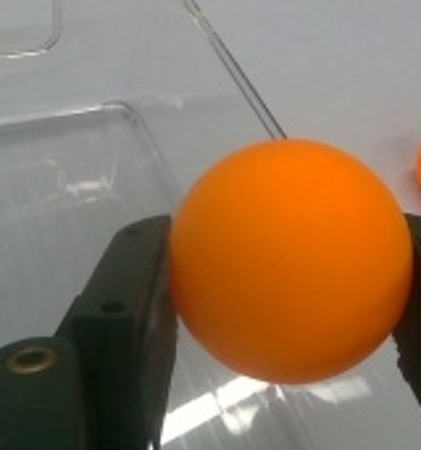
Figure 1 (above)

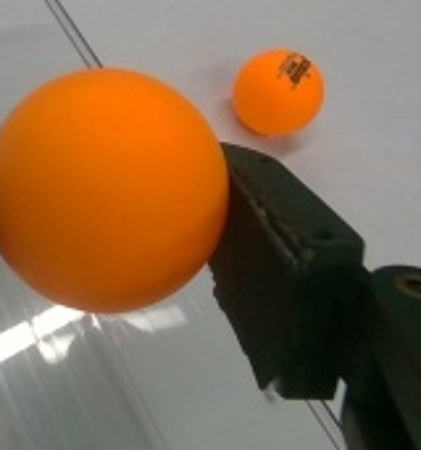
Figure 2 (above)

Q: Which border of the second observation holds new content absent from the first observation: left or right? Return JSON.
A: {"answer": "right"}
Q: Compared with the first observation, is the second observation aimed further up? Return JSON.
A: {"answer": "no"}
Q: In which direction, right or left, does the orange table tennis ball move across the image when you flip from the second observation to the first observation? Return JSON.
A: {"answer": "right"}
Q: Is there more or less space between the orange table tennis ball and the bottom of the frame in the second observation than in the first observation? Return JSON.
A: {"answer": "more"}
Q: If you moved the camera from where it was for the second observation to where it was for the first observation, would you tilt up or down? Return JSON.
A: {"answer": "up"}
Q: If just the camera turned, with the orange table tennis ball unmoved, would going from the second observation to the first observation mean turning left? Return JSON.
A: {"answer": "yes"}
